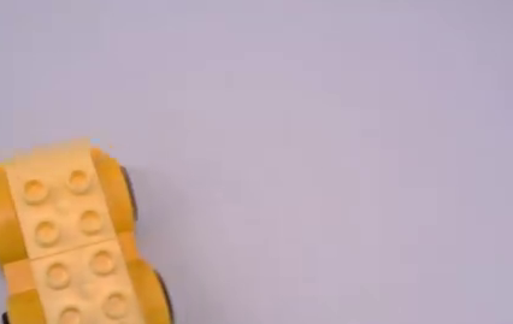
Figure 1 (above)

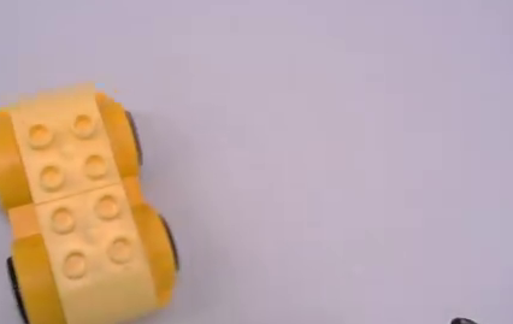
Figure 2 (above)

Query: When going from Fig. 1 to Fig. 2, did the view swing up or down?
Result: Down.
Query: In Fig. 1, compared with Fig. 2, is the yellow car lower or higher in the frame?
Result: Lower.
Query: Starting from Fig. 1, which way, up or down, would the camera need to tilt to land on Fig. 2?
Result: Down.
